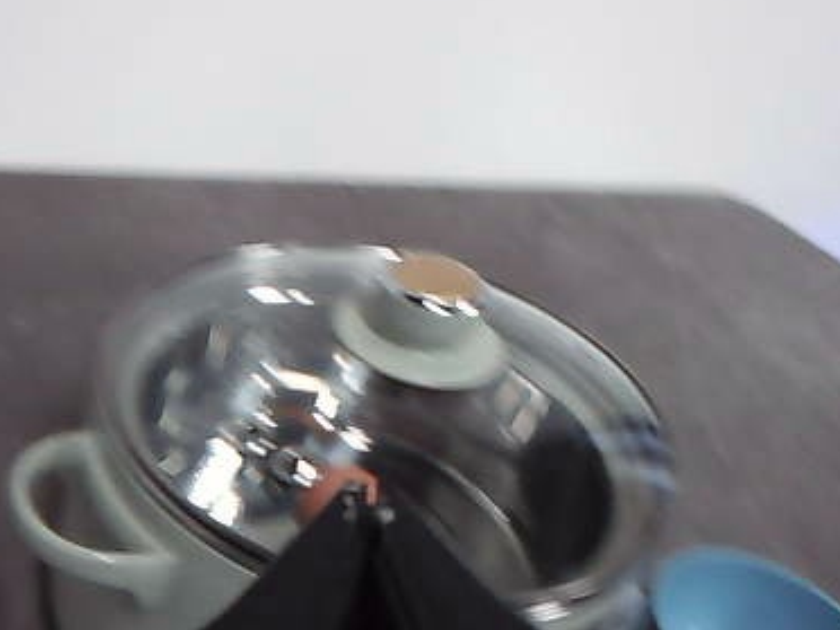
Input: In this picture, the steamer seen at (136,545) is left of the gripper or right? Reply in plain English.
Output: Looks like left.
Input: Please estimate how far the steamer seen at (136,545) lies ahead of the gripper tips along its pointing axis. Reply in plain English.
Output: Close to 18.5 centimeters.
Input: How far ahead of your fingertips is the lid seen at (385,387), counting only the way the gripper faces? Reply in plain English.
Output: About 24.5 centimeters.
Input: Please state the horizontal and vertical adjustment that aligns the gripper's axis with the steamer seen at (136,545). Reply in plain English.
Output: You'd move 7.8 centimeters left and 12.6 centimeters down.
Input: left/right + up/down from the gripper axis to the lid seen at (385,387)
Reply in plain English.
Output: The gripper should go 0.7 centimeters right and 9.5 centimeters down.
